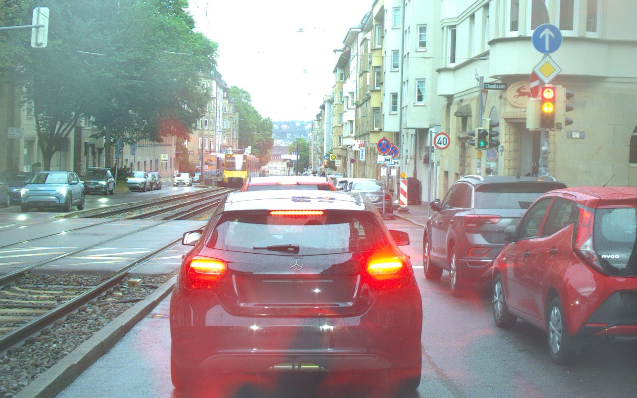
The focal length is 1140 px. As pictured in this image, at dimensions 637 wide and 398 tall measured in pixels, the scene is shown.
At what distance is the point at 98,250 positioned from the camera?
2132 cm

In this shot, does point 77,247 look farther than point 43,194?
No

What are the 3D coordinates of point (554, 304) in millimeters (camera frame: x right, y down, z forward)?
(2009, 915, 9581)

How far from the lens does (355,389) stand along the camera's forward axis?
26.5 ft

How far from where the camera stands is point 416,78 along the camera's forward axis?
197ft

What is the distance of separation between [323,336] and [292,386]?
678 mm

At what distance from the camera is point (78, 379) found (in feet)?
27.0

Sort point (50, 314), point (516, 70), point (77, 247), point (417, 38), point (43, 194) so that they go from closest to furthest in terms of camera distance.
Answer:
point (50, 314), point (77, 247), point (516, 70), point (43, 194), point (417, 38)

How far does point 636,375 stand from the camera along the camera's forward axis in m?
9.00

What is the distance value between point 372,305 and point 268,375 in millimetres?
832

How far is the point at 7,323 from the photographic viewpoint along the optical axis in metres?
12.5

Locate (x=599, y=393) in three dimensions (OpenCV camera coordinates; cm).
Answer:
(211, 147, 849)

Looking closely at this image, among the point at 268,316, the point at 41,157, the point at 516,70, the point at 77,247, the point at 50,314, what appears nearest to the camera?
the point at 268,316

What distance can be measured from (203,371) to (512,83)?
25904mm

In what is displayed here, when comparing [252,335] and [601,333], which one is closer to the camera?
[252,335]

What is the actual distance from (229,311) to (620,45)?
94.2 ft

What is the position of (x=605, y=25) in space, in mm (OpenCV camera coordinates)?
(9901, -5781, 38977)

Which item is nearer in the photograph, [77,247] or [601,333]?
[601,333]

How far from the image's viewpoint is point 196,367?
7.62 metres

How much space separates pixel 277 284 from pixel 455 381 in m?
1.78

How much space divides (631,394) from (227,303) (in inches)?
128

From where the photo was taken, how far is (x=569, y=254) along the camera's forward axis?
9302 millimetres

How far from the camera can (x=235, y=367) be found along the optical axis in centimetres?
751
